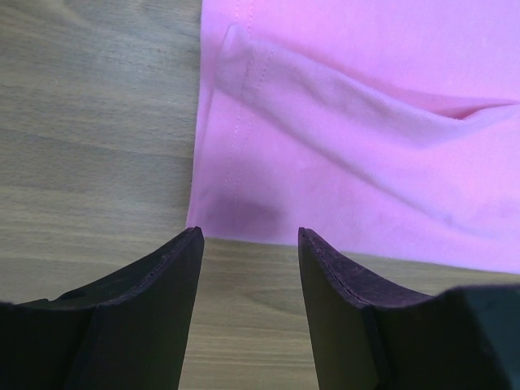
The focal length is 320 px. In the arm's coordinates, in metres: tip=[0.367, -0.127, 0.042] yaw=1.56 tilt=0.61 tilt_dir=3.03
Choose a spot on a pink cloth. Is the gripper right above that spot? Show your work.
Pink cloth: at (358, 121)
Where the gripper would land: (248, 215)
Offset right in the image ≈ 0.057 m
Offset up in the image ≈ 0.051 m
Image right, in the arm's axes = (cos(yaw), sin(yaw)) = (cos(1.56), sin(1.56)) = (0.011, 1.000)
Image up, in the arm's axes = (-sin(yaw), cos(yaw)) = (-1.000, 0.011)
Move = offset right * image right + offset up * image up = 0.057 * (0.011, 1.000) + 0.051 * (-1.000, 0.011) = (-0.050, 0.058) m
Goal = tip + move = (0.367, -0.127) + (-0.050, 0.058) = (0.317, -0.069) m
Length of the move = sqrt((-0.050)^2 + 0.058^2) = 0.077 m
Lined up (within 0.02 m)? 0.077 >= 0.02, so no
